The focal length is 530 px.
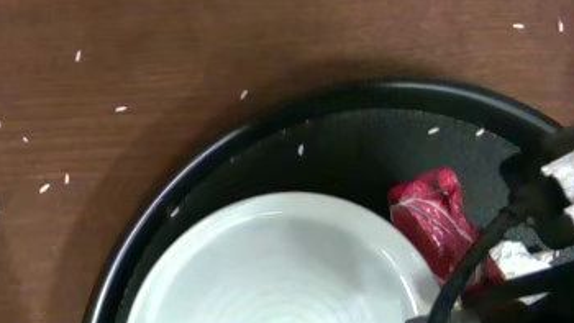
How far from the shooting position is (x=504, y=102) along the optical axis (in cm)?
32.9

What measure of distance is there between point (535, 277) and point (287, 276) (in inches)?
4.83

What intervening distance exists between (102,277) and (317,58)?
0.177m

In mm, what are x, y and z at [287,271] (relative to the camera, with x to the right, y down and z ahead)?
(0, 63, 306)

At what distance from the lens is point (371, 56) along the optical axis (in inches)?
13.19

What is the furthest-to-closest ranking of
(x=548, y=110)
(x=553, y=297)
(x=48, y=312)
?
(x=548, y=110), (x=48, y=312), (x=553, y=297)

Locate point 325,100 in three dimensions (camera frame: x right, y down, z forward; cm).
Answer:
(2.0, -3.3, 30.9)

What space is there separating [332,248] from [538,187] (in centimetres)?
12.6

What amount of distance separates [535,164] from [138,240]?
0.615 feet

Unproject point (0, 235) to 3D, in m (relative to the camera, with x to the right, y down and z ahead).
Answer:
(-0.160, 0.040, 0.275)

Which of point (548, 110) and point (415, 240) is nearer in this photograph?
point (415, 240)

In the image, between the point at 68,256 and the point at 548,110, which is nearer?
the point at 68,256

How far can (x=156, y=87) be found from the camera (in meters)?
0.302

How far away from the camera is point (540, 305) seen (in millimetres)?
221

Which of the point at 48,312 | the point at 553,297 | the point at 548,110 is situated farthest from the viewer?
the point at 548,110

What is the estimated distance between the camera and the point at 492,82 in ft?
1.160

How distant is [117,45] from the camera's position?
11.74 inches

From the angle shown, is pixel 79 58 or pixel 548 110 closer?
pixel 79 58

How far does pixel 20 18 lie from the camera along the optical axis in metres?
0.286

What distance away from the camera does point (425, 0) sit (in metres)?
0.346

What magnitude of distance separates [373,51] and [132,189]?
0.539ft

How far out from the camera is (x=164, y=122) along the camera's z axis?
30.2 centimetres
